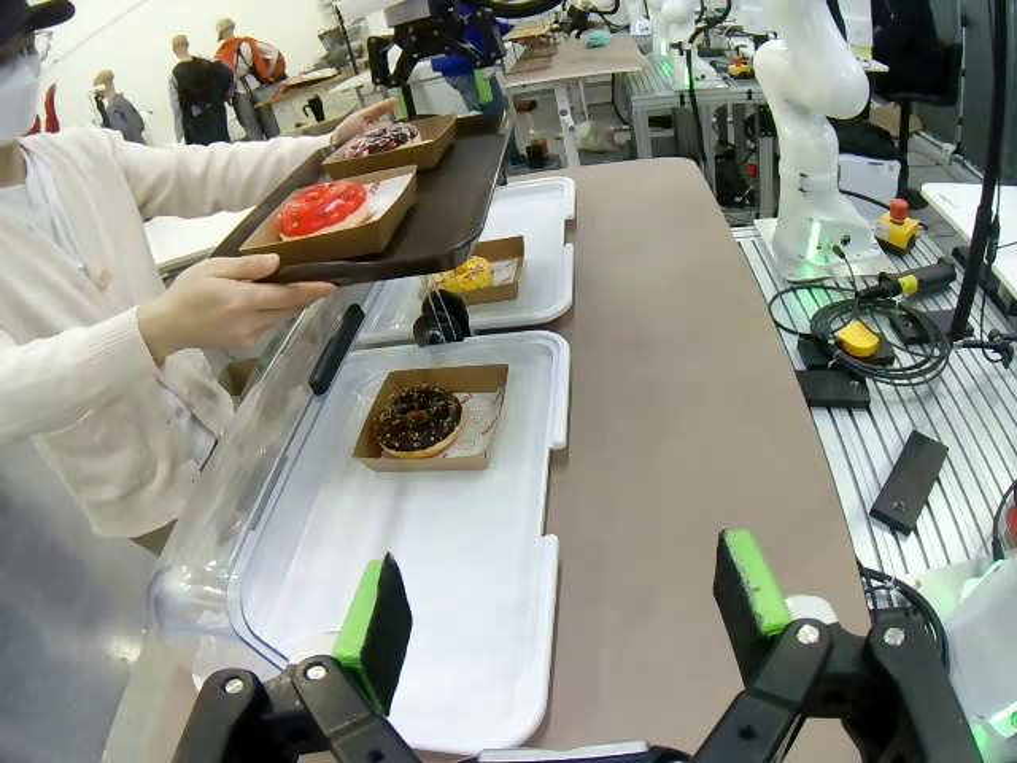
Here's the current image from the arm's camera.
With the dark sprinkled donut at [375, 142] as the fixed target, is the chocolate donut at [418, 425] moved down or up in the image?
Up.
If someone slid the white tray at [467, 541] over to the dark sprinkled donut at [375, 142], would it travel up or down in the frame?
Up.
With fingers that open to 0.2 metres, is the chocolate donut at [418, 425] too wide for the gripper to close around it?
No.
